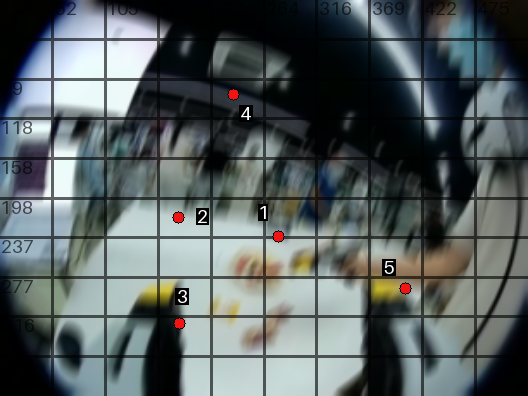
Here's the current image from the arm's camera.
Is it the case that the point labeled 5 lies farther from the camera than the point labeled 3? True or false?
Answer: True
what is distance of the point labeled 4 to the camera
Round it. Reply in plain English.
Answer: Judging by eye, the point labeled 4 is 341cm from the camera.
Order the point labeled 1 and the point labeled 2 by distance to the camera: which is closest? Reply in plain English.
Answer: Of the point labeled 1 and the point labeled 2, the shallower in depth is the point labeled 2.
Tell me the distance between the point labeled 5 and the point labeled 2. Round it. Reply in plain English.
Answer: Going straight from the point labeled 5 to the point labeled 2 covers 136cm.
